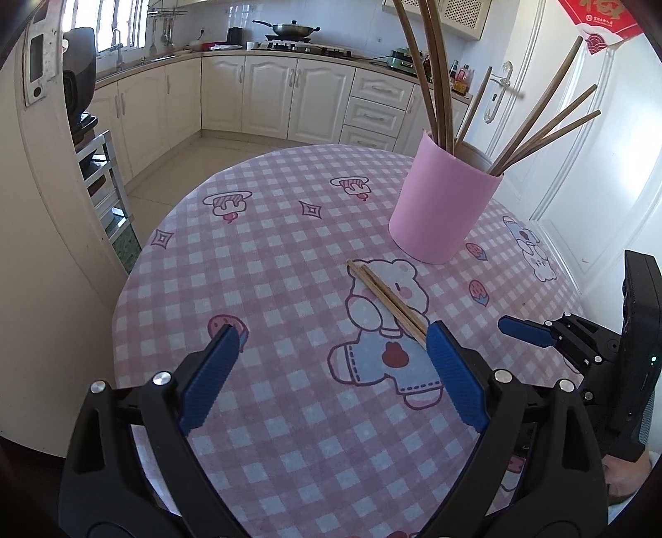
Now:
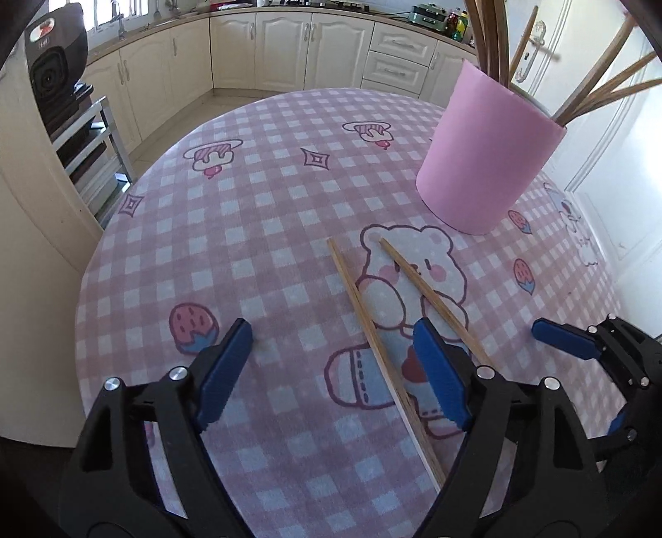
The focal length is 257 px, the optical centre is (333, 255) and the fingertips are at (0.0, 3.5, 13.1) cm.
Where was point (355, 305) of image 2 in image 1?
[346, 314]
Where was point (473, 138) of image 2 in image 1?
[428, 193]
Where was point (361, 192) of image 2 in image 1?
[347, 236]
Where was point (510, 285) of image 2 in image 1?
[466, 300]
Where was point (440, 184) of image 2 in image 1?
[406, 228]
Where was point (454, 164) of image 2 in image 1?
[416, 213]
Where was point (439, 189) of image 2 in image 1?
[405, 232]
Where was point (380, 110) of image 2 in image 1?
[360, 165]
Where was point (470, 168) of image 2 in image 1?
[427, 215]
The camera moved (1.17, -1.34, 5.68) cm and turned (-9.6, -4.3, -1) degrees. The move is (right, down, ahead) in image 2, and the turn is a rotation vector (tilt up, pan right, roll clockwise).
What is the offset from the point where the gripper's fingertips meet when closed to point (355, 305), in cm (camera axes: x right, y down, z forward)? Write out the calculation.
Same point in image 1: (346, 314)
Lens distortion: small
With the camera's turn undone = (346, 314) rotated by (9.6, 4.3, 1) degrees = (364, 271)
Parallax in y = 271 - 305 = -34 px
Pixels from centre = 271 - 255 = 16 px
Depth = (focal length * move down - pixels from centre * move ahead) / parallax = (257 * (-1.34) - 16 * 5.68) / (-34) = (-344.38 - 90.88) / (-34) = -435.26 / (-34) = 12.8 cm
Right of the camera = (x - centre x) * depth / focal length = (355 - 333) * 12.8 / 257 = 1.1 cm
Down from the camera = (y - centre y) * depth / focal length = (305 - 255) * 12.8 / 257 = 2.5 cm
From the fingertips = (right, down, depth) - fingertips = (1.1, 2.5, 12.8) - (0.0, 3.5, 13.1) = (1.1, -1.0, -0.3) cm
If I closed now, would that point be between the fingertips? maybe
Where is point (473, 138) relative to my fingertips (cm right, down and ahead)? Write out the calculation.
Same point in image 1: (428, 193)
Lens distortion: too large to triangulate
Estimated depth ~ 12.4 cm
Right of the camera ~ 8.3 cm
Down from the camera ~ -6.9 cm
From the fingertips = (right, down, depth) - fingertips = (8.3, -6.9, 12.4) - (0.0, 3.5, 13.1) = (8.3, -10.4, -0.7) cm
If I closed now, would that point be between the fingertips? no
